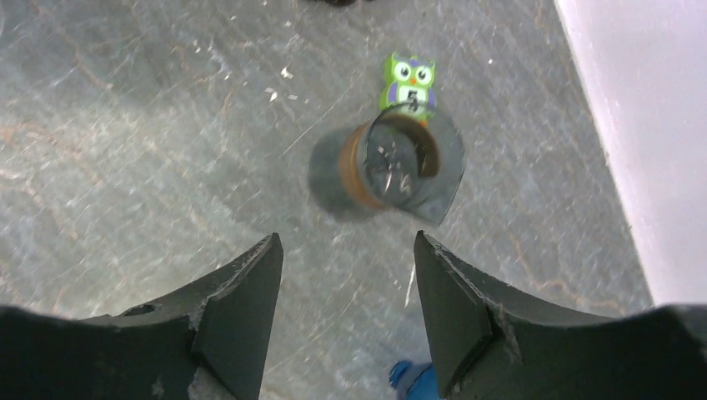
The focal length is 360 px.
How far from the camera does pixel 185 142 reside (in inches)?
11.88

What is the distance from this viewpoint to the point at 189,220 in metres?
0.302

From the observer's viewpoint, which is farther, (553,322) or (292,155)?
(292,155)

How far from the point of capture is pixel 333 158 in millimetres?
344

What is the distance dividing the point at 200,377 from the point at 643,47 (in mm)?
534

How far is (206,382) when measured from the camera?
0.071 meters

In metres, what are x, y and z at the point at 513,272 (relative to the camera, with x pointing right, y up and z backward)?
(0.187, -0.082, -0.413)

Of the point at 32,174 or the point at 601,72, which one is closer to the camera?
the point at 32,174

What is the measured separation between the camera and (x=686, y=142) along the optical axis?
1.332ft

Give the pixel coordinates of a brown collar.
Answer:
(392, 163)

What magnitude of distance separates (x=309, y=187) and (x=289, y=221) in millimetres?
36

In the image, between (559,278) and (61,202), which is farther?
(559,278)

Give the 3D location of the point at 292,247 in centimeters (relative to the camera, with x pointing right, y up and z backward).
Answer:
(-5.4, -4.3, -33.0)

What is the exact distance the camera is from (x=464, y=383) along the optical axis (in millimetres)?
84

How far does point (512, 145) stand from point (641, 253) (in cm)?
25.9

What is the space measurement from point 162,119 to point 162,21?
82 mm

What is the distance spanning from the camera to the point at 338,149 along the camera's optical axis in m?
0.346

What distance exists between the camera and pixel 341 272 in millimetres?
345
